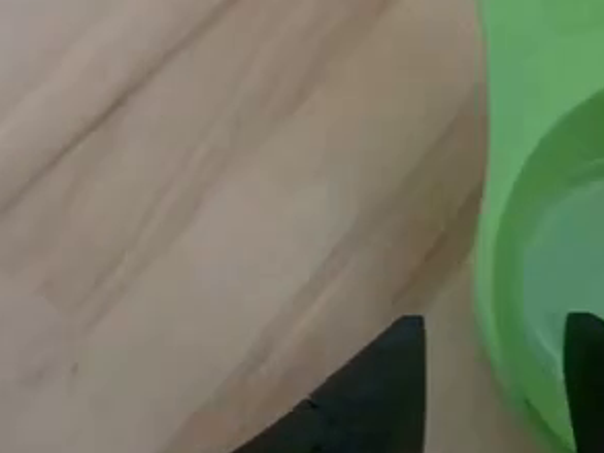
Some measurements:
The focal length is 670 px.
**Question:** how far away is the spot at pixel <407, 429> from the spot at pixel <378, 221>
Measure in centimetres. Roughly is fine. Leave out the unit.
**Answer:** 6

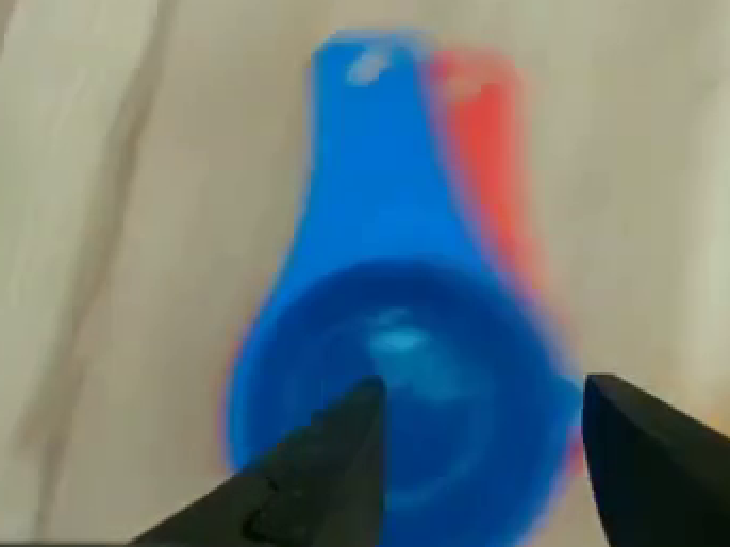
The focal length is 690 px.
**Question:** how far away is the spot at pixel <328, 137> from the spot at pixel <354, 245>
Measure in centimetres. Roughly is fine. Leave out the unit.
**Answer:** 3

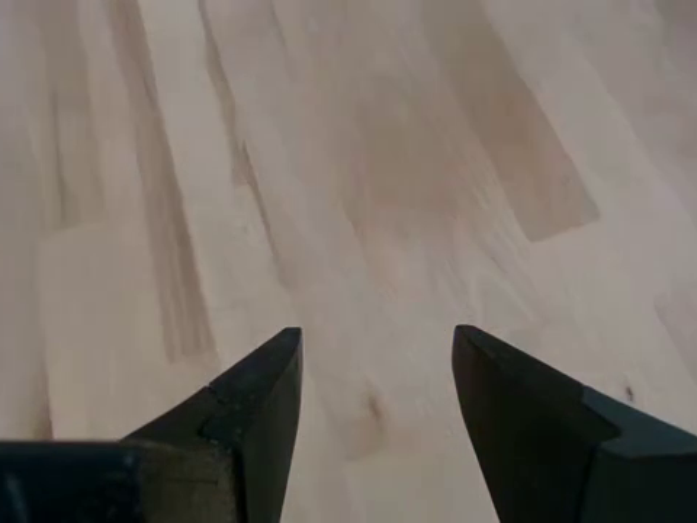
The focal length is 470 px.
**Question:** how far away is the spot at pixel <134, 315> from the spot at pixel <141, 125>
Measure in centimetres. Roughly is fine. Leave out the unit.
**Answer:** 13

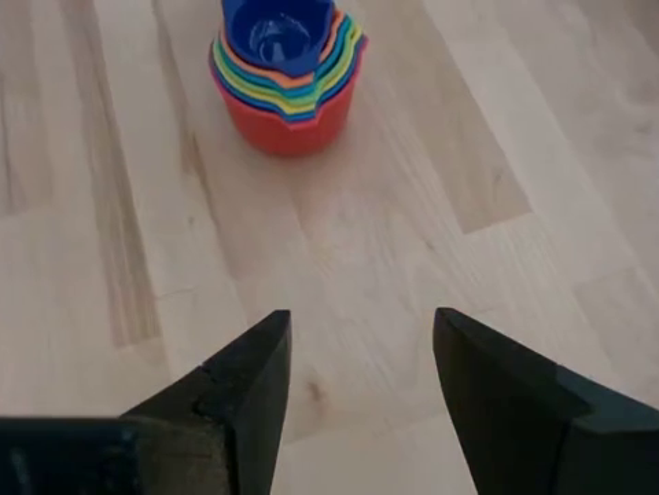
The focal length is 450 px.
**Question:** how far away is the spot at pixel <628, 250> from the spot at pixel <622, 57>
Measure in centimetres. Roughly is fine. Leave out the unit.
**Answer:** 15

